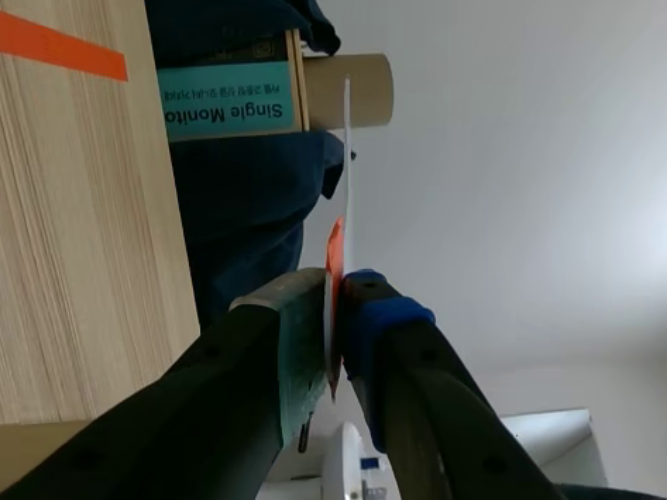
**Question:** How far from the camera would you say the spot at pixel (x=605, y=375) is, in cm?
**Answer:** roughly 238.2 centimetres

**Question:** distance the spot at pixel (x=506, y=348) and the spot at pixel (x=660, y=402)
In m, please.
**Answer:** roughly 0.790 metres

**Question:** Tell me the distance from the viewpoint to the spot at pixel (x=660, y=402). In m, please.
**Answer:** roughly 2.298 metres

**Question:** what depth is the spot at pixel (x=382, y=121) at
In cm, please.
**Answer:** roughly 62.0 centimetres

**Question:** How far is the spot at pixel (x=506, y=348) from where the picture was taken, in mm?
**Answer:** roughly 2232 millimetres

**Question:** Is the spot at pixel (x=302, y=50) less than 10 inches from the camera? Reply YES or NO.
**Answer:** NO

